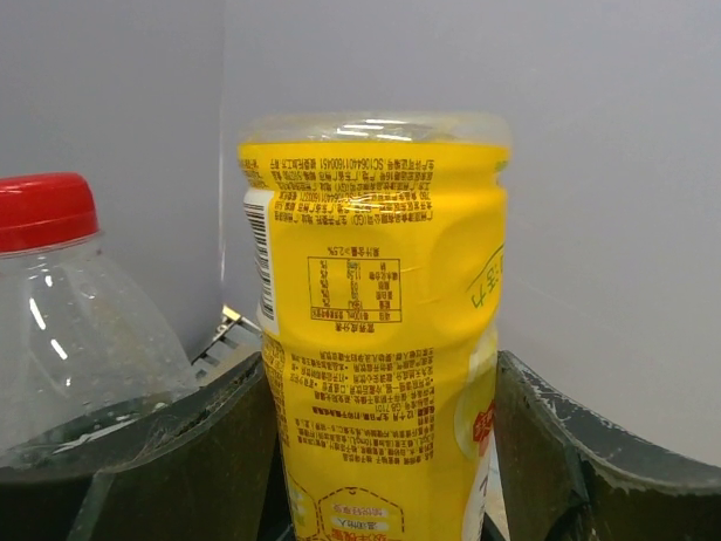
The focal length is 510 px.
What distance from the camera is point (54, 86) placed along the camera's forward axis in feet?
0.982

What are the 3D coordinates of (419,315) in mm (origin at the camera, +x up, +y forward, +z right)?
(-9, 96, 12)

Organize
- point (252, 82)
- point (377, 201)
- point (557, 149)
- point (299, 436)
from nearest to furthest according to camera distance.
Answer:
point (377, 201)
point (299, 436)
point (557, 149)
point (252, 82)

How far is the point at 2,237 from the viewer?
14.5 centimetres

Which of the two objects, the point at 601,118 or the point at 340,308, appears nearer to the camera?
the point at 340,308

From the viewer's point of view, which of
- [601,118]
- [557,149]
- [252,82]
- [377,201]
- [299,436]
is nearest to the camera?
[377,201]

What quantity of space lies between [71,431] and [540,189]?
0.929 ft

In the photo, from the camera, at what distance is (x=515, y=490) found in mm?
108

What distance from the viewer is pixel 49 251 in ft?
0.505

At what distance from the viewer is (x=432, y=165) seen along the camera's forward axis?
0.089m

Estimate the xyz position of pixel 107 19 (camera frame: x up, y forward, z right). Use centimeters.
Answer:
(14.4, 30.6, -14.5)

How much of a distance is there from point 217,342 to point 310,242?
0.524 m

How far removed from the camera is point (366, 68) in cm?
34.6

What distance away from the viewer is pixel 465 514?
0.405 ft

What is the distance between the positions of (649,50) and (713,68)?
0.110ft

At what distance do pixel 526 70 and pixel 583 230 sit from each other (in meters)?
0.109

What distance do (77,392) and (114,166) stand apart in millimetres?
241

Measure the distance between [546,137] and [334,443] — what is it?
26.2cm

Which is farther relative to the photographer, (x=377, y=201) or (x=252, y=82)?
(x=252, y=82)

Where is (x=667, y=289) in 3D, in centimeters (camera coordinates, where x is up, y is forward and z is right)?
(-1.3, 31.2, 20.3)

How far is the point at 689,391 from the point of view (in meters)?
0.342

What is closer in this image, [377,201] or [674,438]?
[377,201]

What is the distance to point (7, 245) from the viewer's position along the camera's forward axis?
0.482 ft
